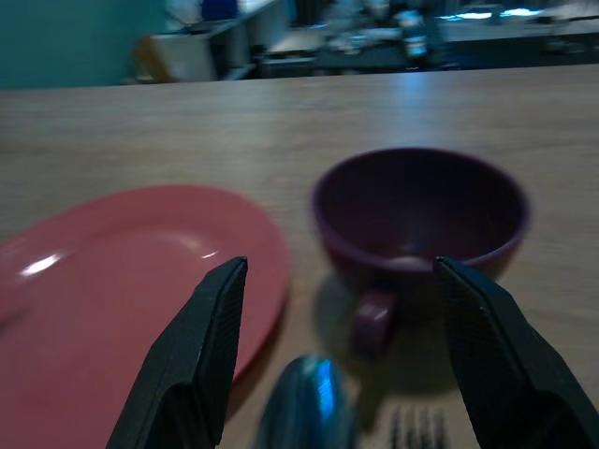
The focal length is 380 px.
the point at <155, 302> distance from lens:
21 centimetres
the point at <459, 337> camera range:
9 centimetres
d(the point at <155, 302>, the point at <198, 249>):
4 centimetres
